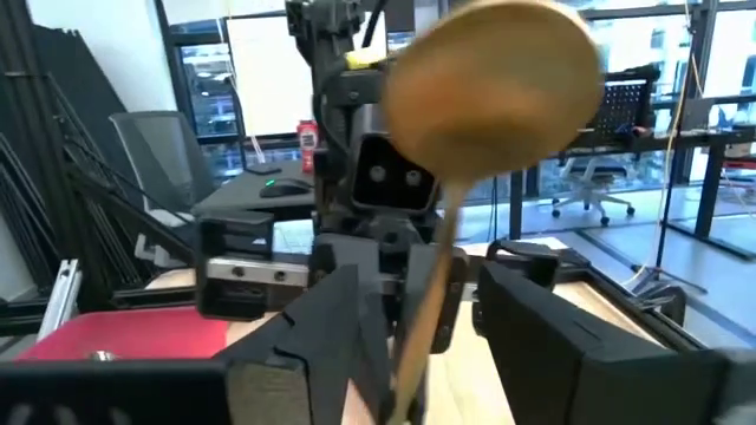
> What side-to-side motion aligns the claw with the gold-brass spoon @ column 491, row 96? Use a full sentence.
Relative to the jaws, the side-to-side position of the gold-brass spoon @ column 491, row 96 is 0.6 inches to the right.
